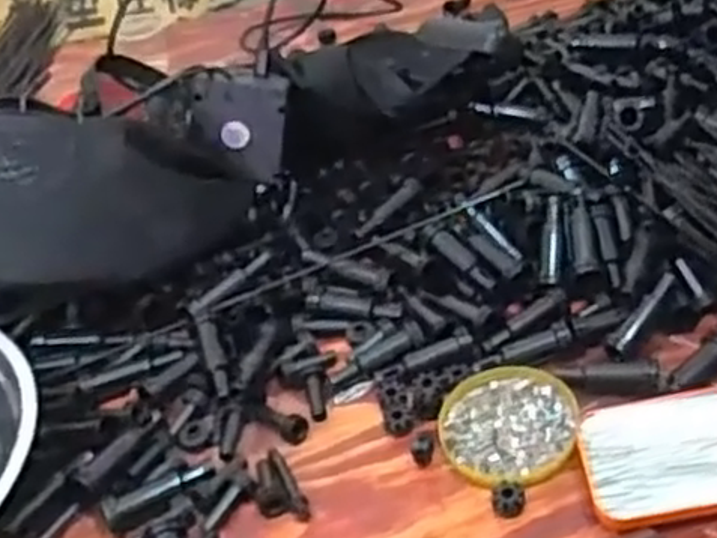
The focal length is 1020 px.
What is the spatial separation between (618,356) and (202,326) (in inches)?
10.92

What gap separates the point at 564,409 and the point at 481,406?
0.053 metres

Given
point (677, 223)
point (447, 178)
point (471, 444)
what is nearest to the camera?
point (471, 444)

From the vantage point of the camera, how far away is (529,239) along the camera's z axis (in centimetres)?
70.4

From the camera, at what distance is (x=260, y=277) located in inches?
29.17

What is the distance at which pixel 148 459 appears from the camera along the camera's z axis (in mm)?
644

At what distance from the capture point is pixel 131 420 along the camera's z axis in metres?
0.679

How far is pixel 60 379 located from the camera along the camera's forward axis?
0.710 meters

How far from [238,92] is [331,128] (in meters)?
0.077

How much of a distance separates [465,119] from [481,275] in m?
0.222

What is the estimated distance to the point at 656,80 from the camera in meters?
0.824

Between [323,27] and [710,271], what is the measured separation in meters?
0.557

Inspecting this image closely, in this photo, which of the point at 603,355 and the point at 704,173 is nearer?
the point at 603,355

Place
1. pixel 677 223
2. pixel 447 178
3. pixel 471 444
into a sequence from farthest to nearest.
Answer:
pixel 447 178 → pixel 677 223 → pixel 471 444

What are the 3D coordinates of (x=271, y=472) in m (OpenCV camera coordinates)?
(-0.050, 0.122, 0.634)

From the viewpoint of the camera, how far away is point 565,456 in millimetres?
598

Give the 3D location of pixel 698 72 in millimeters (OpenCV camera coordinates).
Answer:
(281, -162, 805)

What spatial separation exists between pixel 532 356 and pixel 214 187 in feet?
0.912

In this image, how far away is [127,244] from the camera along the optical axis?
28.42 inches

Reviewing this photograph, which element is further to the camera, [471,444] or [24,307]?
[24,307]

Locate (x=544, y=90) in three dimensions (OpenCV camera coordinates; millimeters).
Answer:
(165, -158, 879)

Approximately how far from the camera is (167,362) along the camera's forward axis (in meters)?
0.711

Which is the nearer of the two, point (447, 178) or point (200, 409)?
point (200, 409)
